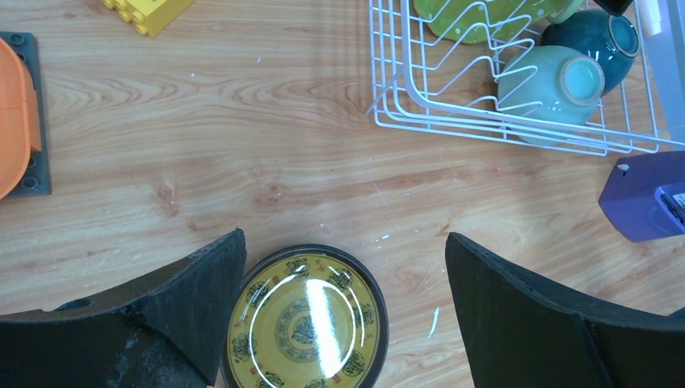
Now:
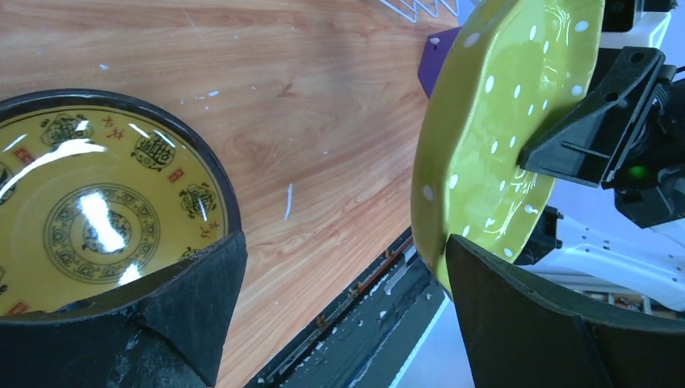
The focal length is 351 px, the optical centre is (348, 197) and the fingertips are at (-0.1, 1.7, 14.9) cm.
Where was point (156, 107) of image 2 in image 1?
[343, 251]
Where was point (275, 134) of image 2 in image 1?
[430, 266]
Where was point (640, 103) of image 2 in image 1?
out of view
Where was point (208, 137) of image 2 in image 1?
[375, 269]
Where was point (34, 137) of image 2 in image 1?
[282, 271]
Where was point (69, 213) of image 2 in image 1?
[290, 315]
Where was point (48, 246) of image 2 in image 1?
[277, 333]
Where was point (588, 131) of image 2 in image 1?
out of view
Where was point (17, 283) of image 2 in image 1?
[260, 351]
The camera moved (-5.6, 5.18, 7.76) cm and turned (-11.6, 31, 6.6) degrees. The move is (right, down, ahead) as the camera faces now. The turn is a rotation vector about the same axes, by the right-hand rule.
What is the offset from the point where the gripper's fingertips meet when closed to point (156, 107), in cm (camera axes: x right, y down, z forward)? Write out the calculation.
Match in image 1: (343, 251)
Lens distortion: small
Corrected for the turn = (343, 251) rotated by (11.6, -31, -6.6) degrees = (135, 194)
Disparity in y = 194 - 107 = 87 px
Pixels from centre = 194 - 197 = -3 px
Depth = (focal length * move down - pixels from centre * move ahead) / disparity = (351 * 5.18 - (-3) * 7.76) / 87 = (1818.18 - (-23.28)) / 87 = 1841.46 / 87 = 21.2 cm
Right of the camera ~ -11.8 cm
Down from the camera ~ -5.5 cm
From the fingertips = (right, down, depth) - fingertips = (-11.8, -5.5, 21.2) - (-0.1, 1.7, 14.9) = (-11.7, -7.2, 6.3) cm
Between the fingers? no
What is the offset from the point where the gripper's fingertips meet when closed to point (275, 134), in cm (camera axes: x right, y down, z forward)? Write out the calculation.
Match in image 1: (430, 266)
Lens distortion: small
Corrected for the turn = (430, 266) rotated by (11.6, -31, -6.6) degrees = (238, 195)
Disparity in y = 195 - 134 = 61 px
Pixels from centre = 195 - 197 = -2 px
Depth = (focal length * move down - pixels from centre * move ahead) / disparity = (351 * 5.18 - (-2) * 7.76) / 61 = (1818.18 - (-15.52)) / 61 = 1833.7 / 61 = 30.1 cm
Right of the camera = (x - centre x) * depth / focal length = (275 - 348) * 30.1 / 351 = -6.3 cm
Down from the camera = (y - centre y) * depth / focal length = (134 - 197) * 30.1 / 351 = -5.4 cm
From the fingertips = (right, down, depth) - fingertips = (-6.3, -5.4, 30.1) - (-0.1, 1.7, 14.9) = (-6.2, -7.1, 15.2) cm
Between the fingers? no
